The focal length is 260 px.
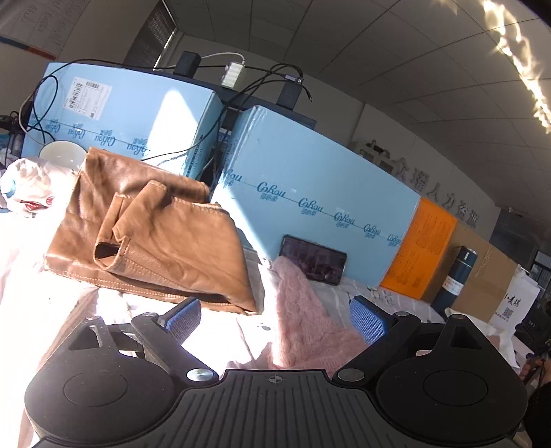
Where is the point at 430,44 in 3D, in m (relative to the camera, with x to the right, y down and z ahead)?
(1.409, -1.764, 1.524)

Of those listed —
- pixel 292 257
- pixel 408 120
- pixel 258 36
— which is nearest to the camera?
pixel 292 257

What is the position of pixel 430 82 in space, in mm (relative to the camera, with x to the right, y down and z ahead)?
(1774, -1780, 2175)

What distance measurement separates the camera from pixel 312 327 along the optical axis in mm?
299

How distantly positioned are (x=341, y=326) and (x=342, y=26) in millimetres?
2849

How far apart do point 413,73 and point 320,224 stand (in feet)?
9.516

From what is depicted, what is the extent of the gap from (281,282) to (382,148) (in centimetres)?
437.6

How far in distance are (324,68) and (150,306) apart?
3.951 m

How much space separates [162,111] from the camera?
1.264ft

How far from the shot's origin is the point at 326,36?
2253mm

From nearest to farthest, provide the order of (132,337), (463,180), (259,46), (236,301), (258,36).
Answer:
(132,337) → (236,301) → (258,36) → (259,46) → (463,180)

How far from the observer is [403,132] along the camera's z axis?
395.9cm

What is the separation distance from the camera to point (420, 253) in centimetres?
66.8

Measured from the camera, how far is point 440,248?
0.662 metres

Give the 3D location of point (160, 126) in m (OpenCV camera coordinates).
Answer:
(-0.206, -0.196, 0.393)

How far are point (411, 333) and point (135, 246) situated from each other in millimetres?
222

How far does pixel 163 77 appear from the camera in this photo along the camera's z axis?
36.7 cm

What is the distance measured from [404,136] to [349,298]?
15.050 feet

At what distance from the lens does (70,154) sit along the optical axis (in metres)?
0.362

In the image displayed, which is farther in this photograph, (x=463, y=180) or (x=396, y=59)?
(x=463, y=180)

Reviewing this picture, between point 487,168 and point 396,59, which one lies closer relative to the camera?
point 396,59

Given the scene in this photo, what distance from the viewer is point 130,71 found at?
13.97 inches
